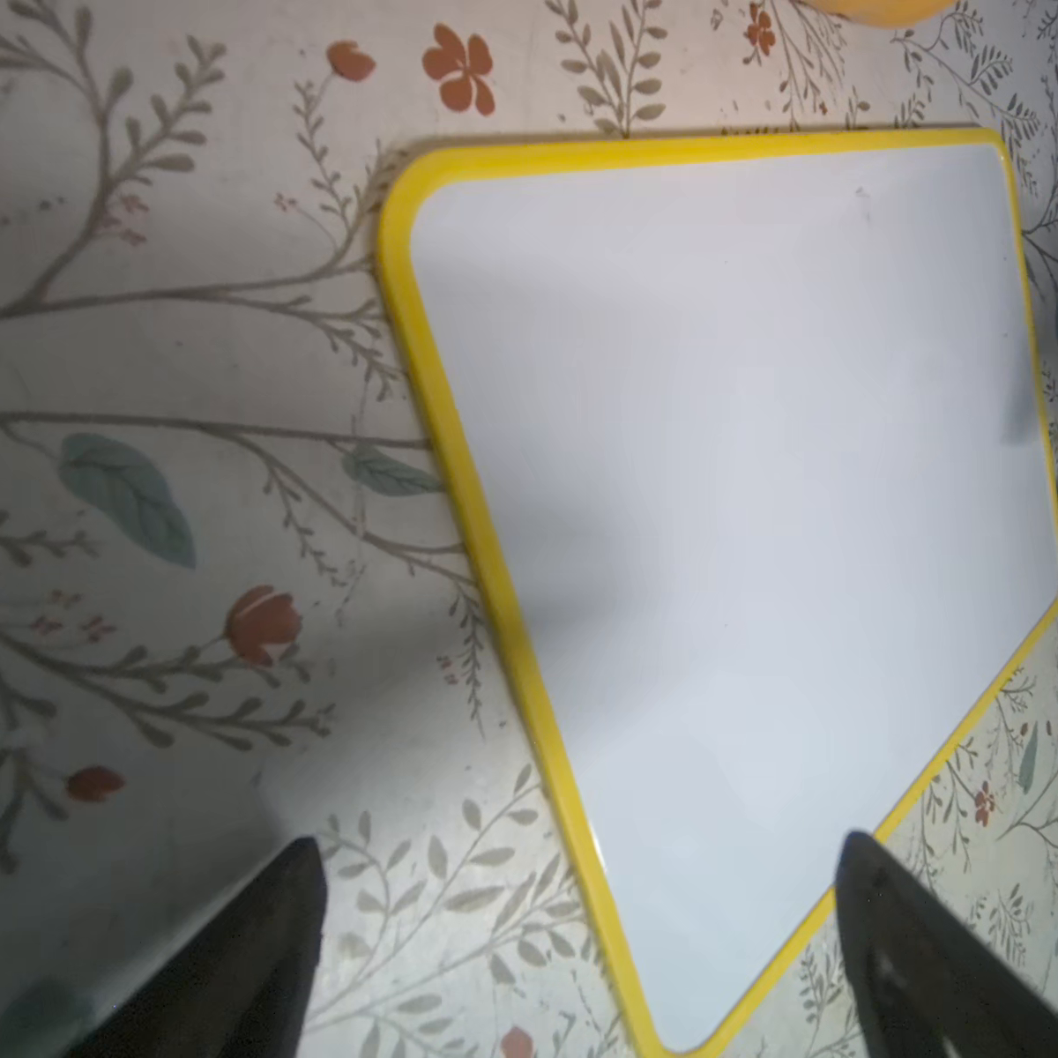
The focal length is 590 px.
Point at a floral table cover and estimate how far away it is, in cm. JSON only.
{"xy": [115, 648], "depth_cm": 9.0}
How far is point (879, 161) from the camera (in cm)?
21.0
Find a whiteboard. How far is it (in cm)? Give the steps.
Position in the image: (720, 350)
Edge pixels: (685, 141), (797, 929)
Apparent size = √((797 − 685)² + (929 − 141)²) = 796 px
Actual size ≈ 21.7 cm
Depth = focal length × actual size / apparent size = 590 × 21.7 / 796 = 16.1 cm
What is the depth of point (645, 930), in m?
0.148
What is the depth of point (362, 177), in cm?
11.0
